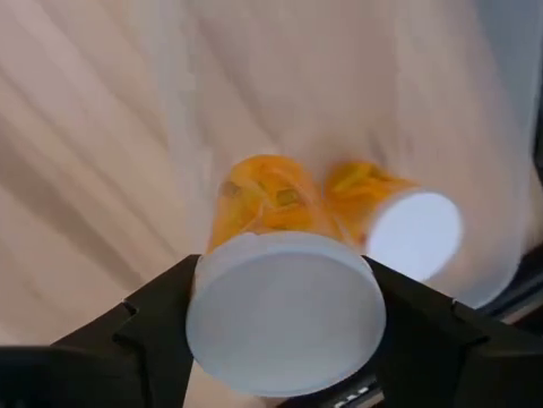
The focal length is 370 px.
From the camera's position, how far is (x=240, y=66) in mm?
195

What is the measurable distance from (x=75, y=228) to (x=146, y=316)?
172mm

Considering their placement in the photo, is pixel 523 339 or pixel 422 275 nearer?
pixel 523 339

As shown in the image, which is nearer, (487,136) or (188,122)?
(188,122)

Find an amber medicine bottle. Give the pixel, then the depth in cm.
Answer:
[266, 204], 10.1 cm

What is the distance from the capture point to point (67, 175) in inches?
7.80

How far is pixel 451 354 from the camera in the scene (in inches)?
2.52

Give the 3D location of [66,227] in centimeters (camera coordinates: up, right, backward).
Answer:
(-1.4, -12.2, -20.8)

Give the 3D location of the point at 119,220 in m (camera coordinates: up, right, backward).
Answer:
(-0.010, -0.091, -0.213)

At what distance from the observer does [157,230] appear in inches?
8.63

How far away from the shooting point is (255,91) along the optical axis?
7.89 inches

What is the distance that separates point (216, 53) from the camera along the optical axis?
190 millimetres

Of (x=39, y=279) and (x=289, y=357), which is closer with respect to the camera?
(x=289, y=357)

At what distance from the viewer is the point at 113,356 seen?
49 mm

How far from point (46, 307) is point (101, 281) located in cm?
4.0

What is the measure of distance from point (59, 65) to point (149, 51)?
1.83 inches

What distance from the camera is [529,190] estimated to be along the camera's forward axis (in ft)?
0.830

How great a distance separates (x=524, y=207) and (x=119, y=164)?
0.263 meters
